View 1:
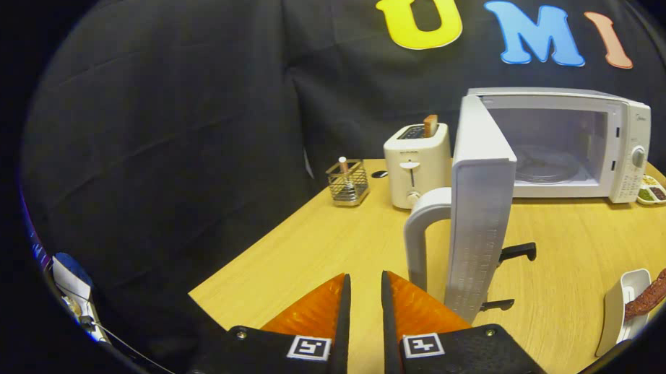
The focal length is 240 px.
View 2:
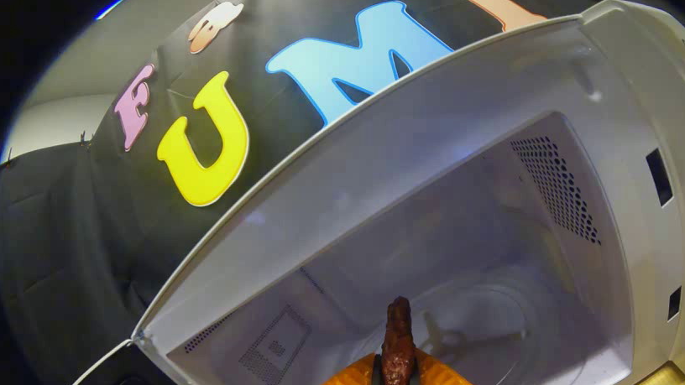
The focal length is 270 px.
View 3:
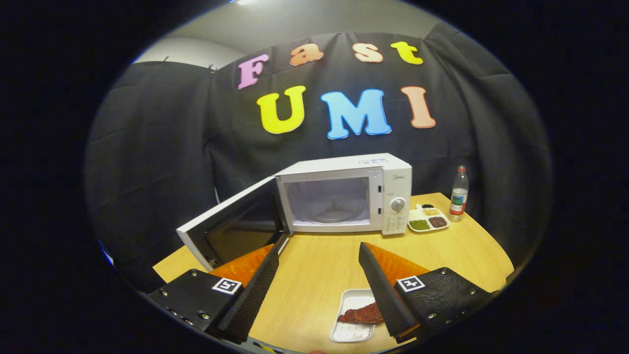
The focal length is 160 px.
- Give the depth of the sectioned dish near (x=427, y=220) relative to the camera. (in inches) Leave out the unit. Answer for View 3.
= 17
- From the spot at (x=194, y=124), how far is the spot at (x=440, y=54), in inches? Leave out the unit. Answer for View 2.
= 23
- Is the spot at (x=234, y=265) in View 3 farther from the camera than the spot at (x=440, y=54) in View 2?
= No.
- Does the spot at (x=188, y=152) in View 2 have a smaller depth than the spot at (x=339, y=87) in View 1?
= Yes.
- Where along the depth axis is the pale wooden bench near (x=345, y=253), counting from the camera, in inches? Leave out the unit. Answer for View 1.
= 17
